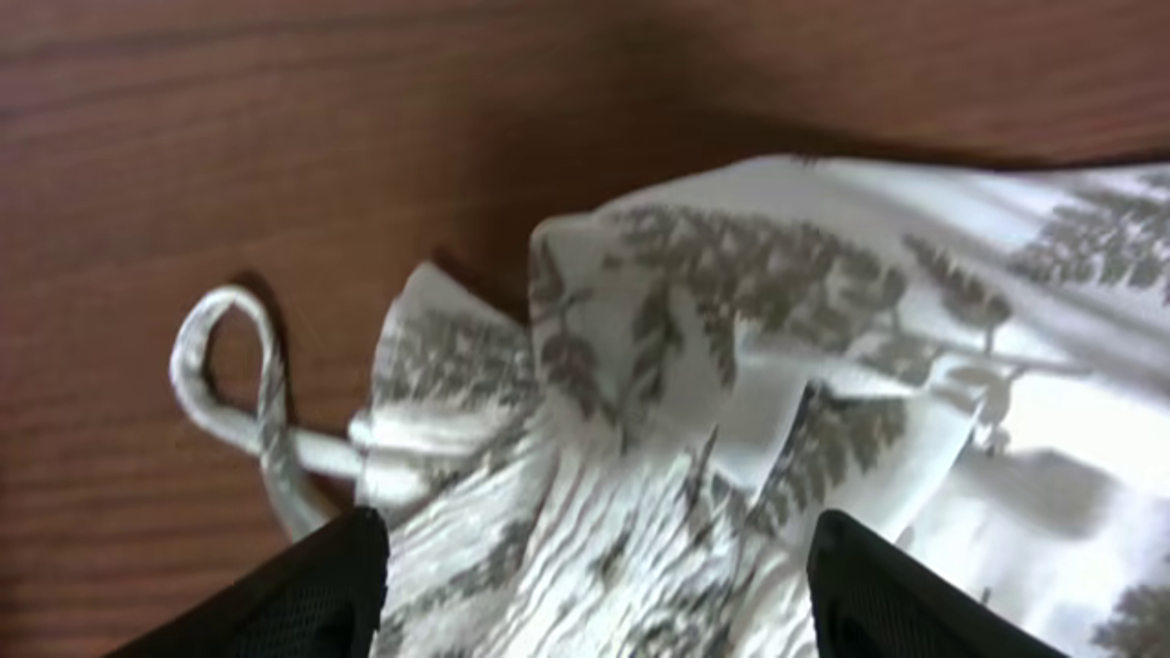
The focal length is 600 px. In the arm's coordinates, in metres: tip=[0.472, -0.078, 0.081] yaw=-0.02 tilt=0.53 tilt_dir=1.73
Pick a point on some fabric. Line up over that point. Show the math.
Fabric: at (854, 337)
Going straight down, the gripper lands at: (601, 493)
Error right in the image ≈ 0.060 m
Error up in the image ≈ 0.035 m
Image right, in the arm's axes = (cos(yaw), sin(yaw)) = (cos(-0.02), sin(-0.02)) = (1.000, -0.020)
Image up, in the arm's axes = (-sin(yaw), cos(yaw)) = (0.020, 1.000)
Move = error right × image right + error up × image up = 0.060 × (1.000, -0.020) + 0.035 × (0.020, 1.000) = (0.061, 0.034) m
New position = tip + move = (0.472, -0.078) + (0.061, 0.034) = (0.533, -0.044) m
Length of the move = √(0.061² + 0.034²) = 0.070 m
Lined up before the move (within 0.02 m)? 0.070 ≥ 0.02, so no
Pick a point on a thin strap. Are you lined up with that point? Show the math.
Thin strap: at (286, 446)
Going straight down, the gripper lands at: (601, 493)
Error right in the image ≈ -0.105 m
Error up in the image ≈ 0.001 m
Image right, in the arm's axes = (cos(yaw), sin(yaw)) = (cos(-0.02), sin(-0.02)) = (1.000, -0.020)
Image up, in the arm's axes = (-sin(yaw), cos(yaw)) = (0.020, 1.000)
Move = error right × image right + error up × image up = -0.105 × (1.000, -0.020) + 0.001 × (0.020, 1.000) = (-0.105, 0.003) m
New position = tip + move = (0.472, -0.078) + (-0.105, 0.003) = (0.367, -0.075) m
Length of the move = √((-0.105)² + 0.003²) = 0.105 m
Lined up (within 0.02 m)? 0.105 ≥ 0.02, so no
